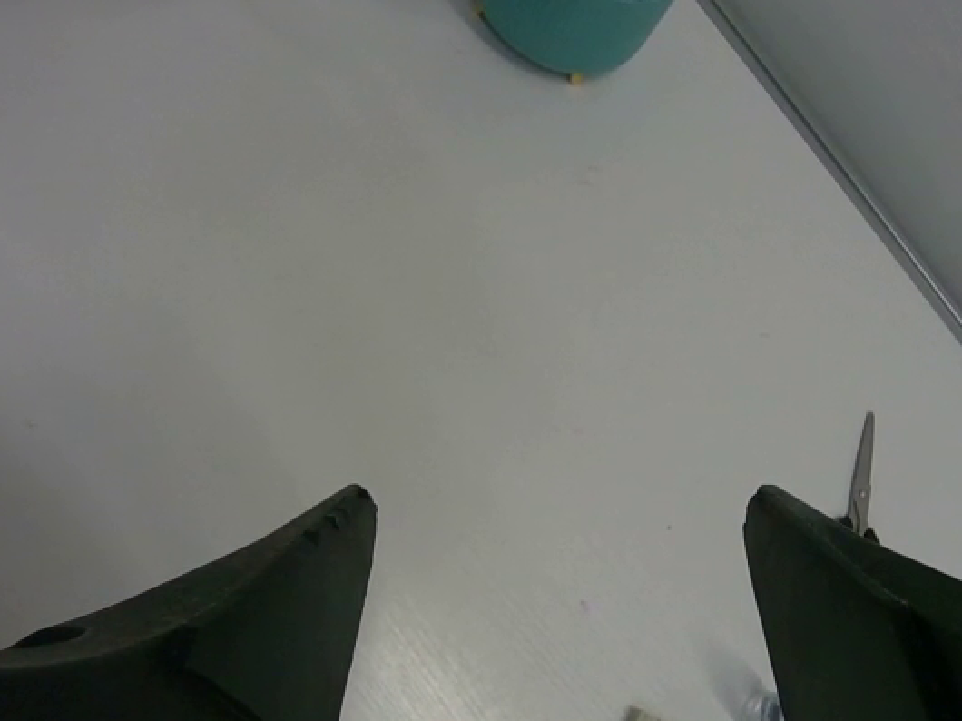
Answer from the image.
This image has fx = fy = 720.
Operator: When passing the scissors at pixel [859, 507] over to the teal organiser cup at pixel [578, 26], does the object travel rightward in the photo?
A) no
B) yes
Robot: A)
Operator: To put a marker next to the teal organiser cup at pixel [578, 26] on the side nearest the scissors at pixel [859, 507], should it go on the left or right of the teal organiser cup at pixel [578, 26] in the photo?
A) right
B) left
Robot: A)
